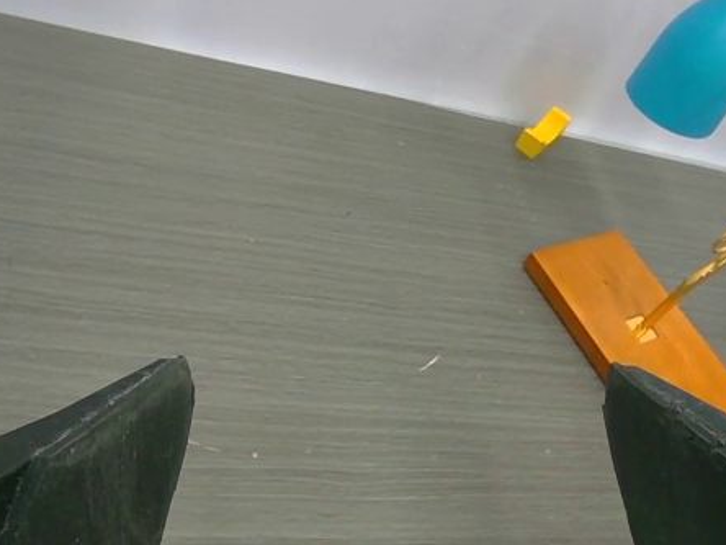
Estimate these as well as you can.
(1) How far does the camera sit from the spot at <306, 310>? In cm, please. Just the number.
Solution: 55.8
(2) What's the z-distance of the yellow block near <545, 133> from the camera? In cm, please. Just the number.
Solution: 76.5
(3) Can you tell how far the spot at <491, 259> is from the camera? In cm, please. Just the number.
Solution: 65.0
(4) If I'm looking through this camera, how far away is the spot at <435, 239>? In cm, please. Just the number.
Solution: 64.5
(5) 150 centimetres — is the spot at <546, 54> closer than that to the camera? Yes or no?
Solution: yes
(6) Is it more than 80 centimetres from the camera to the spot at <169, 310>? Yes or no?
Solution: no
